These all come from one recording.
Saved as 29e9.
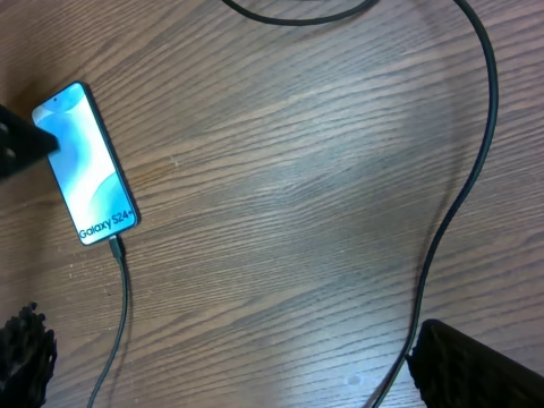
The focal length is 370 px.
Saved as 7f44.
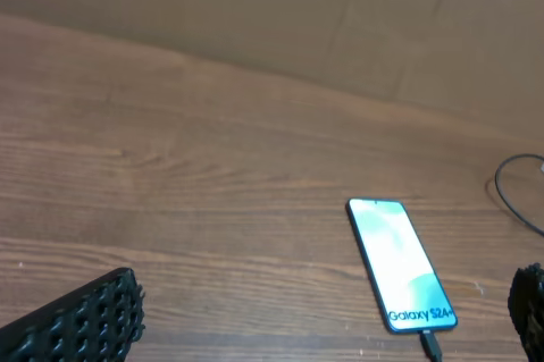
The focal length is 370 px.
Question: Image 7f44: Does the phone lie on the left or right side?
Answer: right

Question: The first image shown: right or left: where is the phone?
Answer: left

